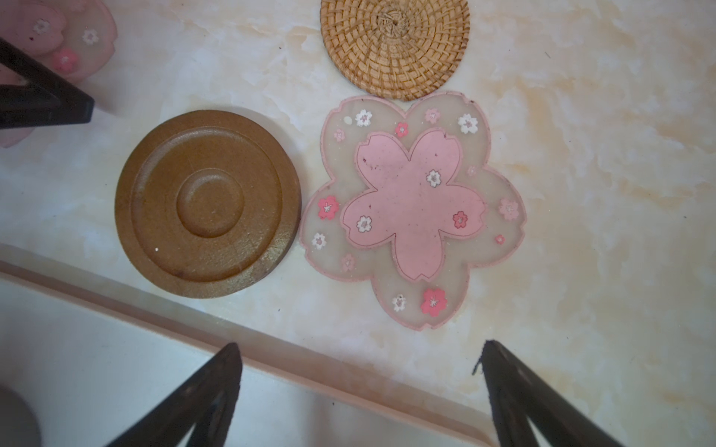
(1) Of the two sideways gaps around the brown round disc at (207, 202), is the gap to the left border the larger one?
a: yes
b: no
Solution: b
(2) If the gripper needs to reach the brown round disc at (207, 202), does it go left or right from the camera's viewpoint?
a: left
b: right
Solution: a
